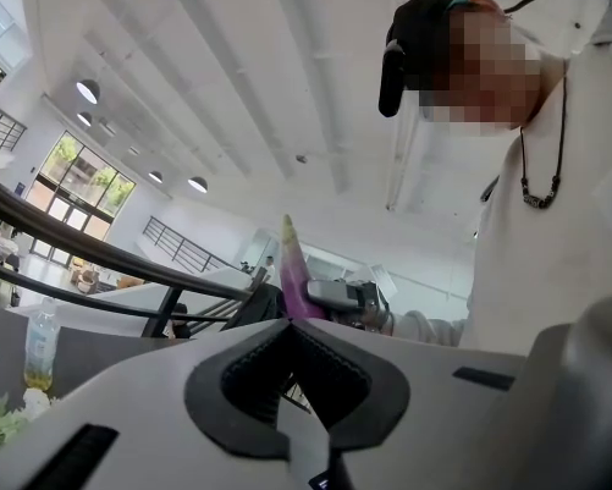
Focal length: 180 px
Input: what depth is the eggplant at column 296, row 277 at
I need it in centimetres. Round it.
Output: 23
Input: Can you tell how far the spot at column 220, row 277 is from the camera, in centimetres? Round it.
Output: 285
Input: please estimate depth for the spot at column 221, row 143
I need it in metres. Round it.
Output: 3.77
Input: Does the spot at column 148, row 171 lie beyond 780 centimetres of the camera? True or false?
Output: False
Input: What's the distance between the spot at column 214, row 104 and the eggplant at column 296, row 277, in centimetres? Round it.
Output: 423
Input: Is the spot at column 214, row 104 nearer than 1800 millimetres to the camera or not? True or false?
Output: False
